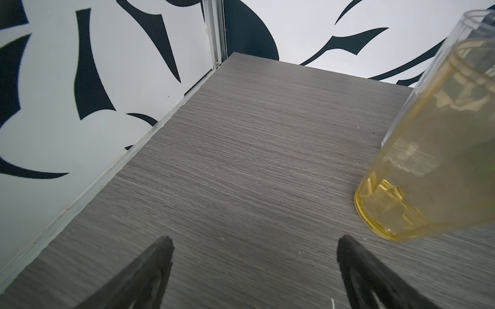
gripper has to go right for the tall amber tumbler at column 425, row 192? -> Yes.
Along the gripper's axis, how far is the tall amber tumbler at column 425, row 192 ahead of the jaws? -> About 3.5 centimetres.
